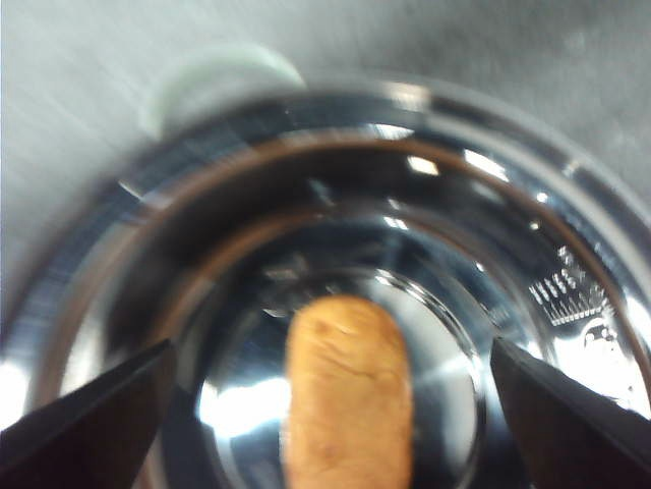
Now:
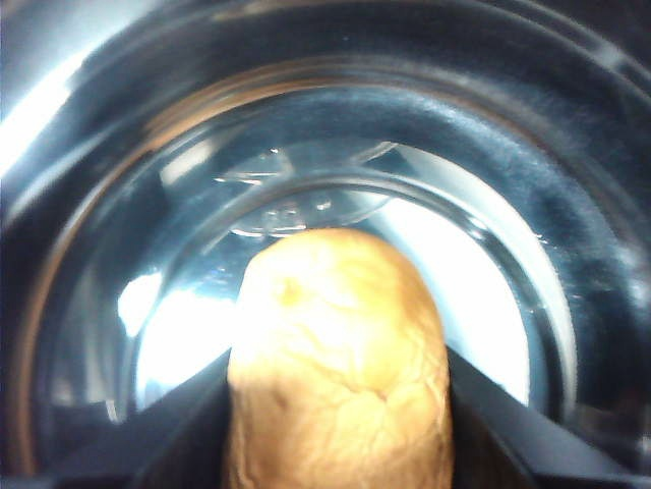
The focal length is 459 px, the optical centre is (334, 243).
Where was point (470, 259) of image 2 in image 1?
[425, 313]
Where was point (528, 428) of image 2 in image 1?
on the gripper
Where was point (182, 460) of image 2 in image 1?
on the gripper
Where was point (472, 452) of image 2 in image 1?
on the gripper
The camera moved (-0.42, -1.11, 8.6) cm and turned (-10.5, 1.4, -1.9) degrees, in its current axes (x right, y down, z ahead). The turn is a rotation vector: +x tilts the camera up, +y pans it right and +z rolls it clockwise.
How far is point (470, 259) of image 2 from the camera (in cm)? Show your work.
Match in image 1: (425, 313)
Lens distortion: small
With the camera's turn undone = (425, 313) rotated by (10.5, -1.4, 1.9) degrees = (411, 231)
Shift in x = 411 − 470 = -59 px
Pixels from centre = 411 − 334 = 77 px
Depth = (focal length × move right − pixels from centre × move ahead) ÷ shift = (459 × (-0.42) − 77 × 8.6) ÷ (-59) = (-192.78 − 662.2) ÷ (-59) = -854.98 ÷ (-59) = 14.5 cm
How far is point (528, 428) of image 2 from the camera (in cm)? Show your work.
Match in image 1: it moves with the camera, so can't triangulate
Estimated depth ≈ 8.0 cm
